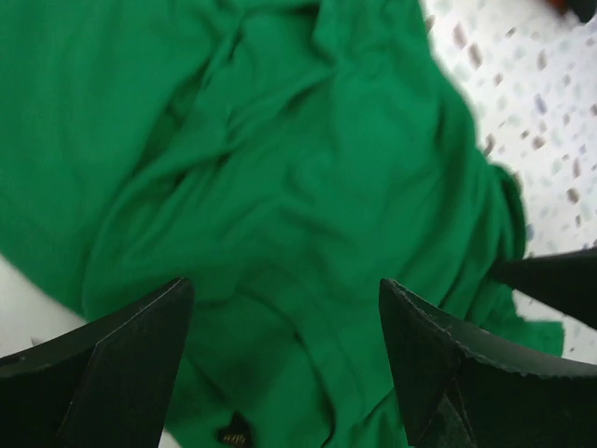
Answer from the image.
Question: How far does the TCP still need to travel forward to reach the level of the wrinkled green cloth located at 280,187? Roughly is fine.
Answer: 58mm

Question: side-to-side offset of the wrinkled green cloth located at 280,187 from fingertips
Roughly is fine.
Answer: 4mm left

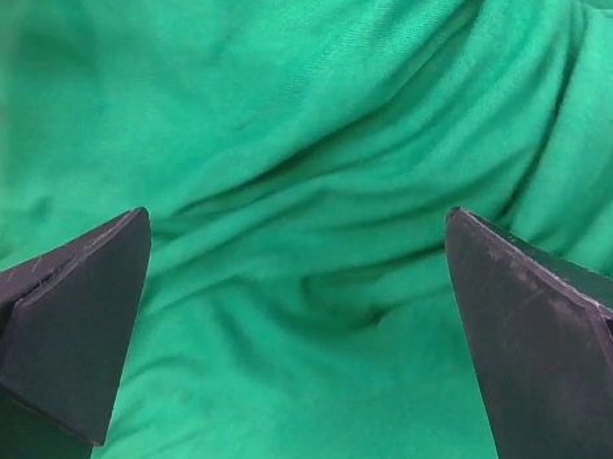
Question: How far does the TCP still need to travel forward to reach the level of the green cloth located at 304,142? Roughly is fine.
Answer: 34mm

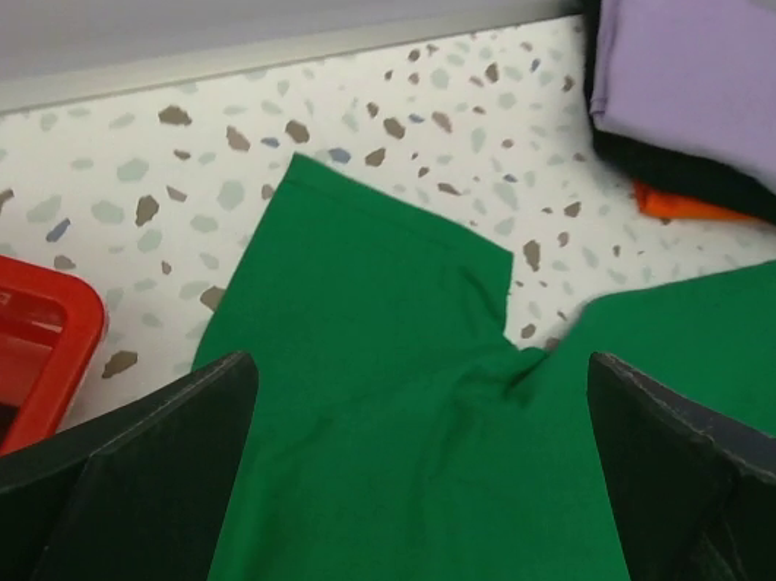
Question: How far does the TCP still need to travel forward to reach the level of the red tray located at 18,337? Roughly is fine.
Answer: 85mm

